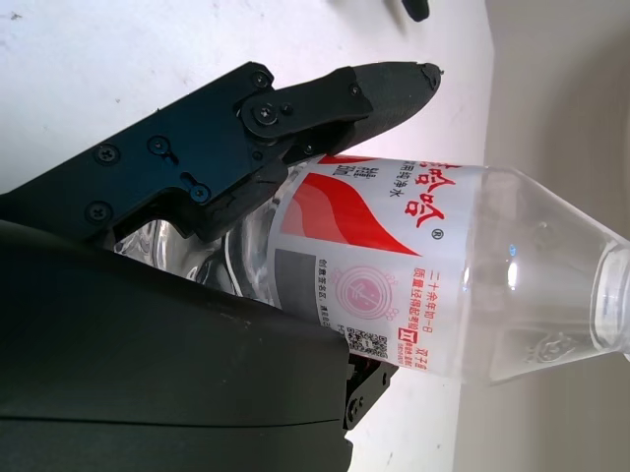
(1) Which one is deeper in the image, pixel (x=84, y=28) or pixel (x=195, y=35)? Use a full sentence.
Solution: Of pixel (x=195, y=35) and pixel (x=84, y=28), the one sitting further away is pixel (x=195, y=35).
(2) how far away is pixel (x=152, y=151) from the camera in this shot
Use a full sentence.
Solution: The estimated depth of pixel (x=152, y=151) from the camera is 0.072 metres.
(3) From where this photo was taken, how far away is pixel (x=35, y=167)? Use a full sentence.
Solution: In this image, the depth of pixel (x=35, y=167) is roughly 0.130 metres.
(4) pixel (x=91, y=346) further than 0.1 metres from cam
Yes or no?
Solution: No
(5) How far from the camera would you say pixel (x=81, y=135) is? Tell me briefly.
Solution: The camera's distance to pixel (x=81, y=135) comes out to 0.142 metres.
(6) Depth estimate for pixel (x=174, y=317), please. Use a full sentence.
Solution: From the viewpoint of this photo, pixel (x=174, y=317) is 0.058 metres away.
